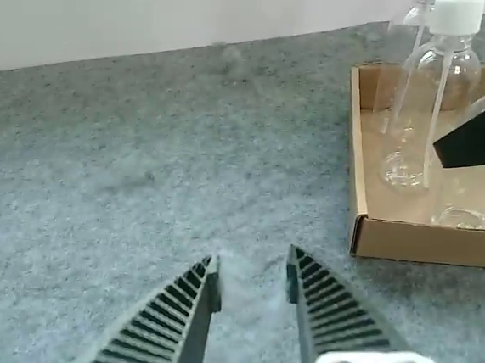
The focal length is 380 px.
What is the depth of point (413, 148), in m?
0.26
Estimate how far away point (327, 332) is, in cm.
9.0
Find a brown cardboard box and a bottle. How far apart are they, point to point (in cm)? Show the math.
Brown cardboard box: at (391, 228), depth ≈ 21.3 cm
Bottle: at (440, 75), depth ≈ 21.0 cm
Offset across the image ≈ 8.7 cm
Depth offset = 21.3 − 21.0 = 0.3 cm
Total distance = √(offset across the image² + depth offset²) = √(8.7² + 0.3²) = 8.7 cm
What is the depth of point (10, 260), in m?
0.27
